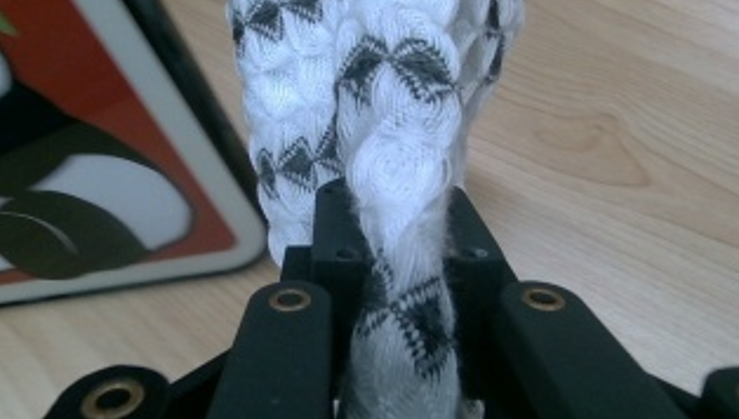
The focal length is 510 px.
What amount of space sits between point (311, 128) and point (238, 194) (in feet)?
0.187

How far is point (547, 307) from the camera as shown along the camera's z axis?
7.3 centimetres

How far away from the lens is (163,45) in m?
0.113

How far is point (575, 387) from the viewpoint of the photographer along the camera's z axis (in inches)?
2.26

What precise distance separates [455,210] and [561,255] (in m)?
0.086

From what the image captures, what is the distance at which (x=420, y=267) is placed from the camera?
3.02 inches

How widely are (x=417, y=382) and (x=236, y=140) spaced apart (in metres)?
0.091

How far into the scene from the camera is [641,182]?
16.6 cm

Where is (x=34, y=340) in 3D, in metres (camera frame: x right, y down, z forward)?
(-0.129, 0.050, 0.191)

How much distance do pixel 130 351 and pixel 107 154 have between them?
0.273ft

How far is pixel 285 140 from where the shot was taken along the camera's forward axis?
0.103m

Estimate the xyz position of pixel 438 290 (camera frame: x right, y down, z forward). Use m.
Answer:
(0.010, 0.012, 0.077)

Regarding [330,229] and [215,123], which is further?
[215,123]

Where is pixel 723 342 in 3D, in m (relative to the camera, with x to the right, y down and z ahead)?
(0.098, 0.037, 0.147)

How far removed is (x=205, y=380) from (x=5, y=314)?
0.180m

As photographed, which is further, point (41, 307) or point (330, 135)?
point (41, 307)

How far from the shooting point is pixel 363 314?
79 mm

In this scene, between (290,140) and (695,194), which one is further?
(695,194)

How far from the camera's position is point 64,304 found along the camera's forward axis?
0.193 meters

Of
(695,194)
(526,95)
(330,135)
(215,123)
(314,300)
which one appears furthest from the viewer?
(526,95)

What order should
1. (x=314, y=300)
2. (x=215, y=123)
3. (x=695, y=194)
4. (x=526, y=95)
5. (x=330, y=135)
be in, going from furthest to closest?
1. (x=526, y=95)
2. (x=695, y=194)
3. (x=215, y=123)
4. (x=330, y=135)
5. (x=314, y=300)

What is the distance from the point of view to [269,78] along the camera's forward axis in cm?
10.4

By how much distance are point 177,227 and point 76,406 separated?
109 millimetres
